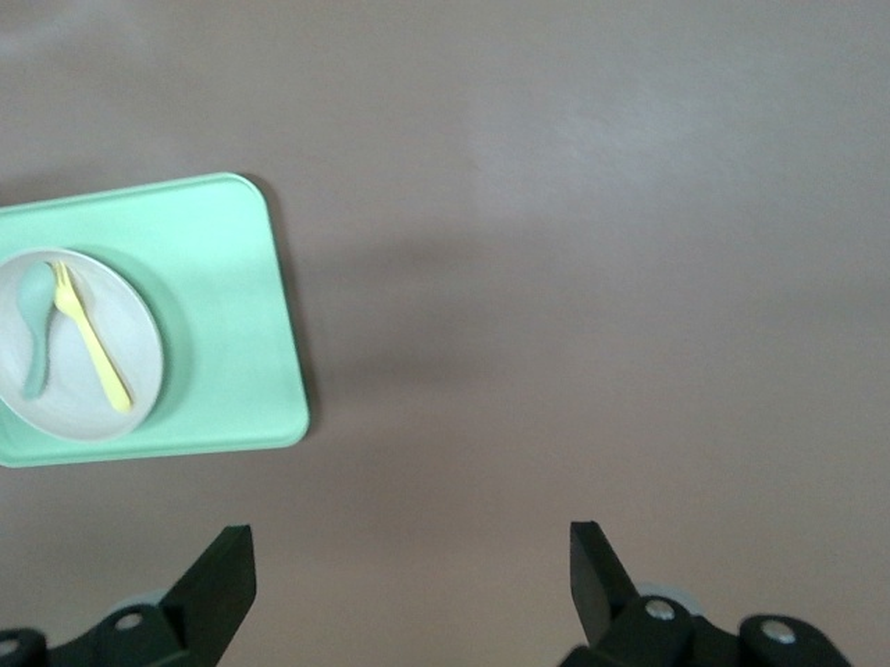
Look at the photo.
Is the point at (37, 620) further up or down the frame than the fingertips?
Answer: down
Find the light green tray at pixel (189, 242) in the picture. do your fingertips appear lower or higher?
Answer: lower
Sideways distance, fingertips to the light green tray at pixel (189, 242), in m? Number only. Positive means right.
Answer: -0.229
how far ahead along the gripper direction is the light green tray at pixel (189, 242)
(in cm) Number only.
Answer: 35.6
